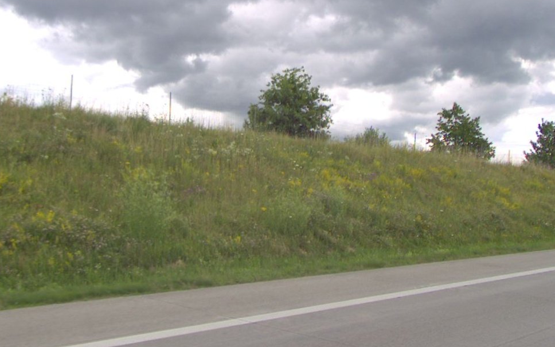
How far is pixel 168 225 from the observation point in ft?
51.3

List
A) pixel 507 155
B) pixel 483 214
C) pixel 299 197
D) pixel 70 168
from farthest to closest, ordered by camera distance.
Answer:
1. pixel 507 155
2. pixel 483 214
3. pixel 299 197
4. pixel 70 168

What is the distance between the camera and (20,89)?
2049 centimetres

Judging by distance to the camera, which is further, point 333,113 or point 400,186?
point 333,113

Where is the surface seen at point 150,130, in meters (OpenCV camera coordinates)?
(-5.19, -1.68, 22.99)

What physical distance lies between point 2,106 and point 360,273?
1402cm

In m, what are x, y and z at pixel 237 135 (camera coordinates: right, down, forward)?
(-1.93, -1.74, 27.08)

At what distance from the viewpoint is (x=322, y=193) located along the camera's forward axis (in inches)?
870

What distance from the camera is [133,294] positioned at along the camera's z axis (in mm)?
9225

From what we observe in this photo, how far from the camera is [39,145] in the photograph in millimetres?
17125

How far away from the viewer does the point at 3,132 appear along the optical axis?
57.8 ft

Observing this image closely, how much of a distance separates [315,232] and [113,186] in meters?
6.88

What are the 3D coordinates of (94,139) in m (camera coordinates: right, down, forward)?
(-6.29, -1.12, 19.20)

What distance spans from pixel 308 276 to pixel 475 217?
18931 mm

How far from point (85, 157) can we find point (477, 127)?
44.6 m

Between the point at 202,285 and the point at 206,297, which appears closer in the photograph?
the point at 206,297

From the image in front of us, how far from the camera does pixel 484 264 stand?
15319 mm

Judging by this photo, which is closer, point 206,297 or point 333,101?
point 206,297

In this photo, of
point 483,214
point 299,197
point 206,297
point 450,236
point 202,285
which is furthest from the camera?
point 483,214

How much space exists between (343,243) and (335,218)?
108 cm

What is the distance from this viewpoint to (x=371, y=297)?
9431 mm

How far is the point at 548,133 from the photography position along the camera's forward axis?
242ft

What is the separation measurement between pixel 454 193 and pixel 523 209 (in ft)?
17.1
